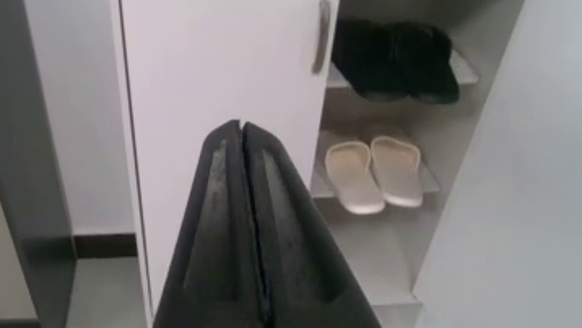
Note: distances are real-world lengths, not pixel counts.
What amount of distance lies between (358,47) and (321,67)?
6.27 inches

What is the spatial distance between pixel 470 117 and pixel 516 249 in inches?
7.32

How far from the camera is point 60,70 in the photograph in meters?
0.87

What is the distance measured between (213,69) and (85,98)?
1.290 ft

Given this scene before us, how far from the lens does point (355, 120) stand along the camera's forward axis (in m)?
1.04

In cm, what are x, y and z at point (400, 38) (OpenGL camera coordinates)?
(15.3, 18.0, -81.1)

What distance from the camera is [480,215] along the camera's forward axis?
81.6 centimetres

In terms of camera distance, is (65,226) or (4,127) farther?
(65,226)

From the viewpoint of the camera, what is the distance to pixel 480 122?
0.77 meters

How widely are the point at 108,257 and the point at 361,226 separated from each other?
1.767 ft

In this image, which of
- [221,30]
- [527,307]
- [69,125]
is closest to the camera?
[221,30]

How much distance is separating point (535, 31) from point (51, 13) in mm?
677

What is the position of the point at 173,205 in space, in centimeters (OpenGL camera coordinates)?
(-16.7, -5.9, -74.8)

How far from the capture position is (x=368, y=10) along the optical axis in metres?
0.91

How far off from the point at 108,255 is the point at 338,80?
2.210 feet

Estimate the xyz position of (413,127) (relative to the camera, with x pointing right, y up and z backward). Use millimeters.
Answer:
(207, 63, -988)

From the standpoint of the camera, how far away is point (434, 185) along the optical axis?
90.4 cm

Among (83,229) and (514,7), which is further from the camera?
(83,229)

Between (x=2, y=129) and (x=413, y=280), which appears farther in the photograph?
(x=413, y=280)

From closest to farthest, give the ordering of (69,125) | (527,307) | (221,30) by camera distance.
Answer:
(221,30), (527,307), (69,125)

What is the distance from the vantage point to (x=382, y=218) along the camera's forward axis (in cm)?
111.9

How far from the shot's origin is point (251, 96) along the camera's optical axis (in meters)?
0.66

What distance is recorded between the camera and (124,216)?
109.9 cm
